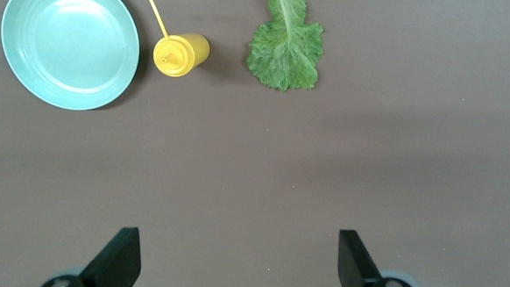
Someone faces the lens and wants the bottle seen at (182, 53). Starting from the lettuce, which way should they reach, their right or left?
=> right
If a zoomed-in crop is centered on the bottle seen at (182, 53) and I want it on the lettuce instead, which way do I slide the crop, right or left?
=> right
